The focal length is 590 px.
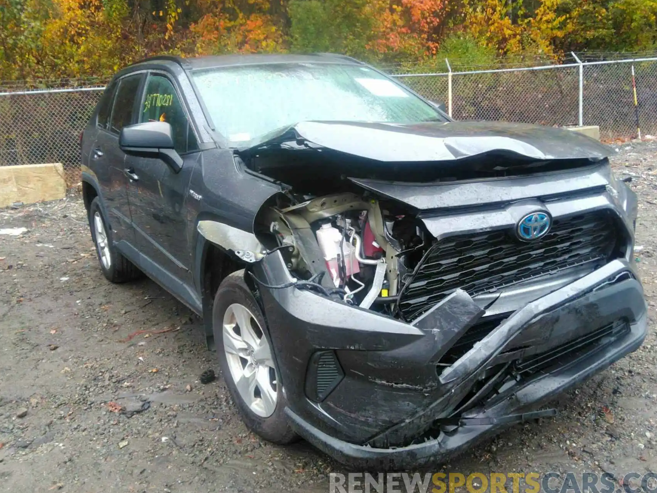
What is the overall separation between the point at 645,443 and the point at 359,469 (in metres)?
1.40

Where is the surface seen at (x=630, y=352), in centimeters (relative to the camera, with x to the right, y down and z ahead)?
(144, 50, 280)

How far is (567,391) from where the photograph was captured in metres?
2.57

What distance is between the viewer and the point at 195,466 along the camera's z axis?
9.33 ft

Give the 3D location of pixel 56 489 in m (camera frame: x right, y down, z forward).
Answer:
(-1.24, 1.10, 2.74)

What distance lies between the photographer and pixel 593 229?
2774mm

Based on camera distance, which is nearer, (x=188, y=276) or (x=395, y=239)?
(x=395, y=239)

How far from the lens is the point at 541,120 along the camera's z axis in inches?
482

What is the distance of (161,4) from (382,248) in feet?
44.2

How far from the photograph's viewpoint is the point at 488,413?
2.35 m

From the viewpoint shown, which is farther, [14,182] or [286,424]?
[14,182]

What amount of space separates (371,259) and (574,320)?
88 cm

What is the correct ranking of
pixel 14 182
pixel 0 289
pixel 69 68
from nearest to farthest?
pixel 0 289 → pixel 14 182 → pixel 69 68

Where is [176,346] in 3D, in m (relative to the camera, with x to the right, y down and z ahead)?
(-1.06, 0.70, 4.15)

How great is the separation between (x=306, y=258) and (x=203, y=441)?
120cm

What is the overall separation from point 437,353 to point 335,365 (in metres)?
0.42

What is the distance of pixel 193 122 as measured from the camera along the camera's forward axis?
3450 millimetres

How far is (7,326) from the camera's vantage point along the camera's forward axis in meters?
4.65

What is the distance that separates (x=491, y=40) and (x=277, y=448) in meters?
14.9

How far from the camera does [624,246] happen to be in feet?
9.31

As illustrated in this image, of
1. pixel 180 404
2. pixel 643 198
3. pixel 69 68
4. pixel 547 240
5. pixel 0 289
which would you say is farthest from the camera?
pixel 69 68

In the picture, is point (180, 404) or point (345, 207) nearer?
point (345, 207)

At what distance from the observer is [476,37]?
49.7 ft
